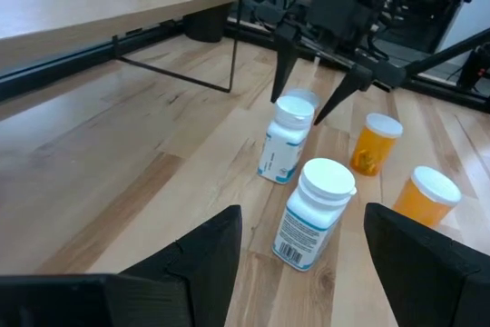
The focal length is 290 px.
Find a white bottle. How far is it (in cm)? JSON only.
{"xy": [322, 194], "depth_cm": 20.0}
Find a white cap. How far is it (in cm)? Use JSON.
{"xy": [433, 183], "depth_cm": 25.9}
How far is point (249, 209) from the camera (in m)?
0.284
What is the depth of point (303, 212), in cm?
21.1
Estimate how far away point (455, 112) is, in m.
0.635
